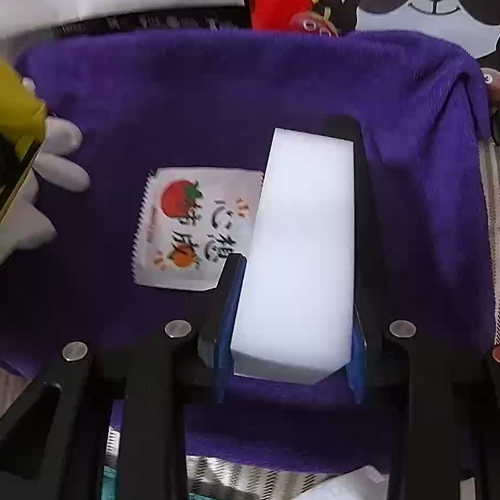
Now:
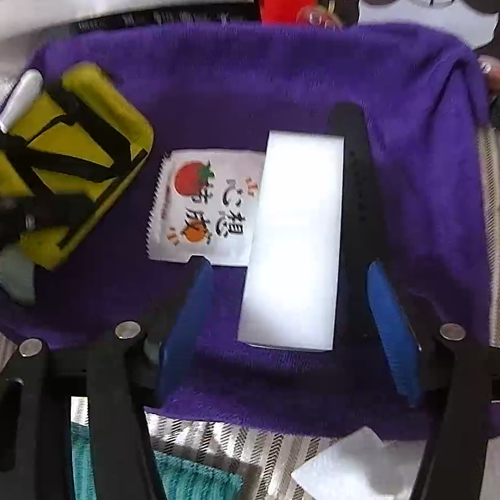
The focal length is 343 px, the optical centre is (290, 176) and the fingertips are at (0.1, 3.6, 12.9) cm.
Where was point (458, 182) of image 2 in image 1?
[460, 198]
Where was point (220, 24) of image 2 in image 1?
[209, 30]
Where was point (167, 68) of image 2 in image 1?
[153, 77]
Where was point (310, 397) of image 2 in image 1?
[308, 431]
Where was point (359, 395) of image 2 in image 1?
[358, 427]
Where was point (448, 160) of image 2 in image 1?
[449, 175]
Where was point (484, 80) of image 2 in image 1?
[486, 91]
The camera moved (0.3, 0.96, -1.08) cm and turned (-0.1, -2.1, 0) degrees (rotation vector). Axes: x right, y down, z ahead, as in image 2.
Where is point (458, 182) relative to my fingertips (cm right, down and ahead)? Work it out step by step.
Same point in image 1: (460, 198)
Lens distortion: too large to triangulate
Estimated depth ~ 15.1 cm
Right of the camera ~ 8.1 cm
Down from the camera ~ 0.3 cm
From the fingertips = (right, down, depth) - fingertips = (8.1, 0.3, 15.1) - (0.1, 3.6, 12.9) = (8.0, -3.3, 2.2) cm
Between the fingers? no
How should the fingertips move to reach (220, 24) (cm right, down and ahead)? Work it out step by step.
Same point in image 1: (209, 30)
Lens distortion: too large to triangulate
Estimated depth ~ 21.0 cm
Right of the camera ~ -4.6 cm
Down from the camera ~ -10.1 cm
From the fingertips = (right, down, depth) - fingertips = (-4.6, -10.1, 21.0) - (0.1, 3.6, 12.9) = (-4.7, -13.7, 8.1) cm
Between the fingers? no
